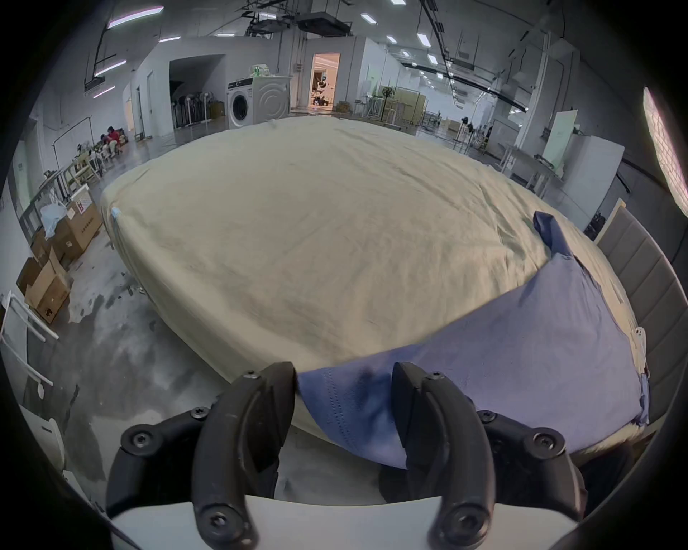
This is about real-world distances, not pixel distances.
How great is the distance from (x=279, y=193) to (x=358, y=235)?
12.7 centimetres

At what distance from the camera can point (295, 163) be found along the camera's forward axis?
328 mm

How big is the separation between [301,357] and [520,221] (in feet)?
1.663

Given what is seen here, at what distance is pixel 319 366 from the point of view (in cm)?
11.8

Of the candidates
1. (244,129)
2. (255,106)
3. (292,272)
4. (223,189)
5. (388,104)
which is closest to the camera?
(292,272)

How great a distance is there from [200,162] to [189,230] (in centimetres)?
29.7

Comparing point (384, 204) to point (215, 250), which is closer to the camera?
point (215, 250)

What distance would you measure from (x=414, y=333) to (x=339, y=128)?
32.16 inches

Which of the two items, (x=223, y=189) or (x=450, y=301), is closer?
(x=450, y=301)

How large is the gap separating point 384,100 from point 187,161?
252.56 inches

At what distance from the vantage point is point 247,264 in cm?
16.1

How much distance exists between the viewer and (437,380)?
85 millimetres

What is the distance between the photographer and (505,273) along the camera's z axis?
0.200m

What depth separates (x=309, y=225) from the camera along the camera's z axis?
0.672ft

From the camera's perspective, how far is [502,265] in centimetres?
20.9

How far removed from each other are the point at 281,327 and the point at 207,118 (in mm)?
7580

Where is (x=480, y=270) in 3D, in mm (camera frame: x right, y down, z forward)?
(152, -6, 196)

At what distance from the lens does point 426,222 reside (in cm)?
24.2

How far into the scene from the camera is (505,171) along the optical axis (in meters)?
2.546

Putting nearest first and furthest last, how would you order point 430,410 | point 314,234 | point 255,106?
point 430,410 → point 314,234 → point 255,106

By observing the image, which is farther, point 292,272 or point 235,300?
point 292,272

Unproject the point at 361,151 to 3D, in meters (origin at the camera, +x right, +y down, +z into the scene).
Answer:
(0.041, -0.301, 0.433)

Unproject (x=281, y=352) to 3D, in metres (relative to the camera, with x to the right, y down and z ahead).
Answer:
(-0.040, 0.049, 0.120)
